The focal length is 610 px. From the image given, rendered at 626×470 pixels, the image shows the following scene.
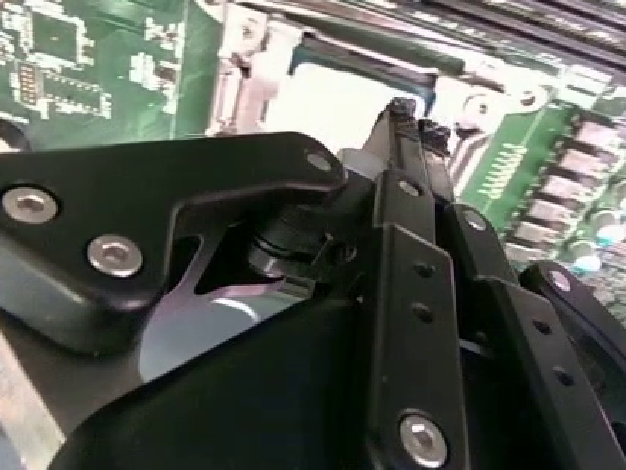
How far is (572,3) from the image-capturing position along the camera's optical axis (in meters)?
0.145

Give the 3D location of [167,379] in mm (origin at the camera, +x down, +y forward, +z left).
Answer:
(16, 69, 16)

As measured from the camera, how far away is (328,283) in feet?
0.344

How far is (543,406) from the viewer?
7.6cm

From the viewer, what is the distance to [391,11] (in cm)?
15.6

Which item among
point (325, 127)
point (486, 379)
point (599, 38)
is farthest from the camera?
point (325, 127)

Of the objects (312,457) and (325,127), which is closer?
(312,457)

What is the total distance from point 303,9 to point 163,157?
8.5cm

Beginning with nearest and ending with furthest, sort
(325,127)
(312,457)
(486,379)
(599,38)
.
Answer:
(312,457) < (486,379) < (599,38) < (325,127)

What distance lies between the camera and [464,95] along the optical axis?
0.548ft

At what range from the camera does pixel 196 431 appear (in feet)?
0.209

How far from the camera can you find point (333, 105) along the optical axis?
17.4 cm

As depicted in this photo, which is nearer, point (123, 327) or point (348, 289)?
point (123, 327)

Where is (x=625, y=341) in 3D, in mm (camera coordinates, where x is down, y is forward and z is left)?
(19, 105, -55)

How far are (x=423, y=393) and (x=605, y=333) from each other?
0.172ft

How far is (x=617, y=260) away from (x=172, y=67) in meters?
0.163

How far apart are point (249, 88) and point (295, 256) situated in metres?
0.083

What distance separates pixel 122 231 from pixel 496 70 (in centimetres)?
12.3

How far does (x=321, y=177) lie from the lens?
0.354 feet

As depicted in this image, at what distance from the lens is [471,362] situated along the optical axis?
0.091 meters

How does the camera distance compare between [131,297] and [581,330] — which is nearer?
[131,297]

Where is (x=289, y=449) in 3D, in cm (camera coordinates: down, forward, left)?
(2.2, 6.6, 0.2)
